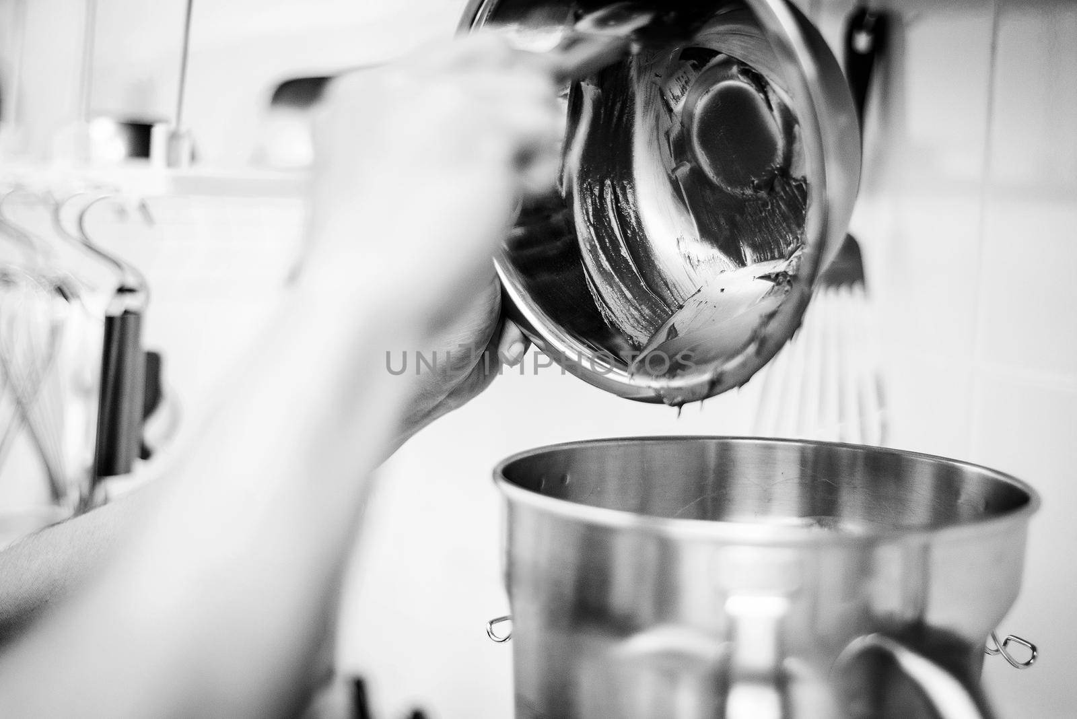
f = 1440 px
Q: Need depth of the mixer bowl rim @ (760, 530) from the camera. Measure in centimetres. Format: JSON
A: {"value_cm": 53.8}
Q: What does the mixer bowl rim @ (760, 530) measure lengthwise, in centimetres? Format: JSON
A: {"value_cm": 20.3}
